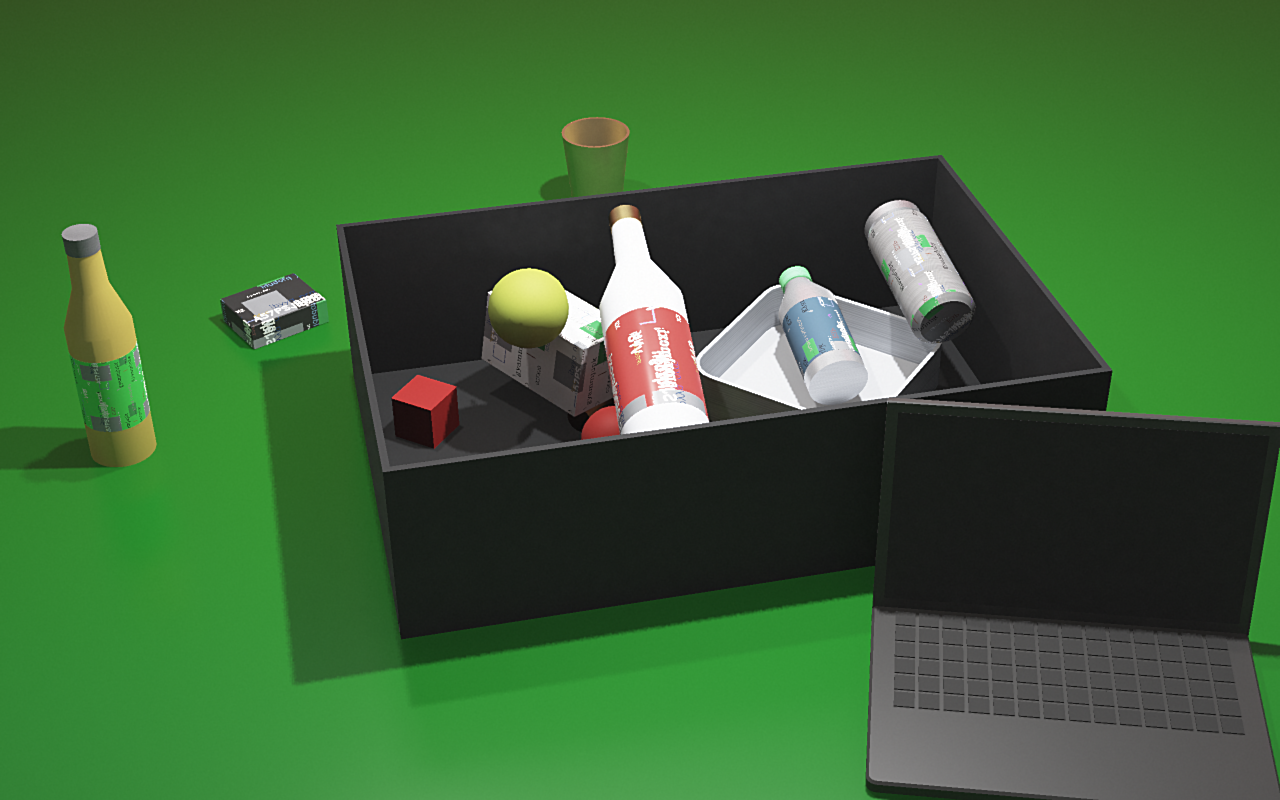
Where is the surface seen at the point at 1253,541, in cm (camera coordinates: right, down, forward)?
(48.3, 11.1, 146.7)

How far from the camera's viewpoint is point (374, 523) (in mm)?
1648

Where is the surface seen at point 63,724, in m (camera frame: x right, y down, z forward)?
(-0.447, 0.251, 1.444)

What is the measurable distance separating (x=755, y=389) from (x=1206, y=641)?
480mm

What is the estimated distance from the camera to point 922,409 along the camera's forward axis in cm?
145.8

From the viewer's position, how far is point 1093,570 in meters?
1.493

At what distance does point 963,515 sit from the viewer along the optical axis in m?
1.489

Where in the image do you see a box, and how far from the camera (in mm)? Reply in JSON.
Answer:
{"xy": [274, 310], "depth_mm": 1894}

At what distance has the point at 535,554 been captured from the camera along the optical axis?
1503 mm

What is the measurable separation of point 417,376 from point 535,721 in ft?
1.428

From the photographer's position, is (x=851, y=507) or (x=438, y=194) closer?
(x=851, y=507)

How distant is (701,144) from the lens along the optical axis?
7.393 ft

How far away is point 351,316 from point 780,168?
71.1 centimetres

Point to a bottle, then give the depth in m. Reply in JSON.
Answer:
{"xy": [647, 337], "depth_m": 1.590}

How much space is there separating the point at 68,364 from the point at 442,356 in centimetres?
37.7

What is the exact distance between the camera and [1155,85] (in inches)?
93.64

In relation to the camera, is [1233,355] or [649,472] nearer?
[649,472]

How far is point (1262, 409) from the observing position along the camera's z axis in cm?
178.0

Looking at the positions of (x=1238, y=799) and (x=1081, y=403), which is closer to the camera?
(x=1238, y=799)
